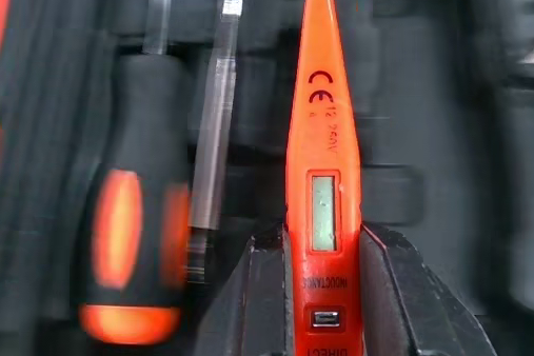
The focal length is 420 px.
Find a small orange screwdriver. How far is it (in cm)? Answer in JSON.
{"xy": [321, 202], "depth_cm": 9.4}
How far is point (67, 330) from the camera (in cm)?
10.5
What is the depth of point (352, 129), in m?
0.100
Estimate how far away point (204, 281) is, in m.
0.113
